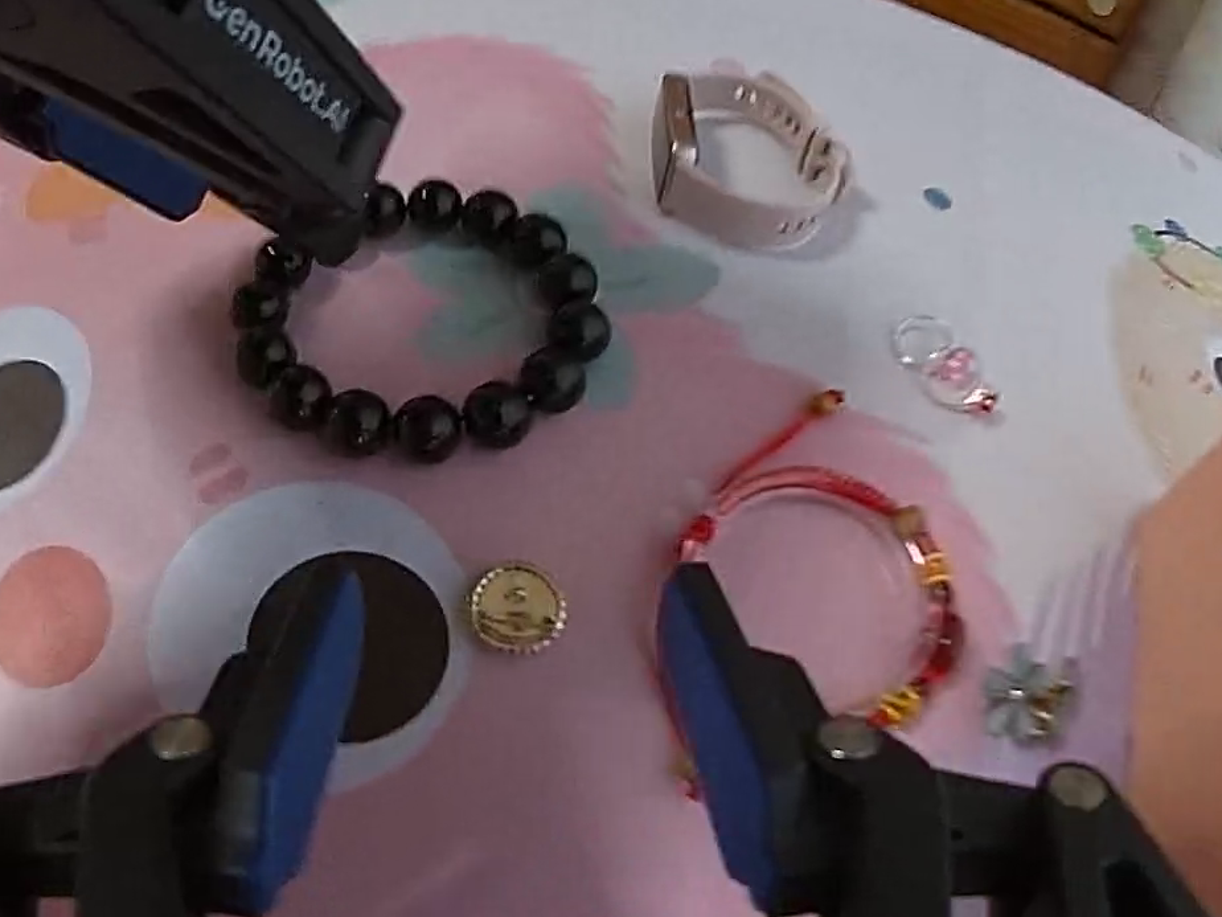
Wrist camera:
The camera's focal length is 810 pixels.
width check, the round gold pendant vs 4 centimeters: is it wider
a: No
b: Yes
a
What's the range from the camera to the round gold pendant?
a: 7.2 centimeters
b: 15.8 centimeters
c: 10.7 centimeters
b
